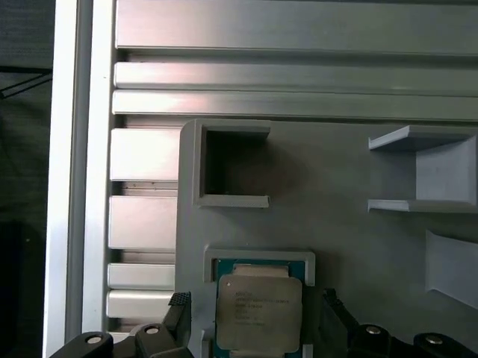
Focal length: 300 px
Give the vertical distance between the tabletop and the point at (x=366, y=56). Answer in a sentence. It's 0.000 m up.
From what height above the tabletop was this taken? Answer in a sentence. It's 0.174 m up.
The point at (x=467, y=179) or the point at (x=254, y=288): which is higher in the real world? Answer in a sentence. It's the point at (x=467, y=179).
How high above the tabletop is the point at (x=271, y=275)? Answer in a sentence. Its height is 0.021 m.
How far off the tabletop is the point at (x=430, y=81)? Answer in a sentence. Its height is 0.000 m.
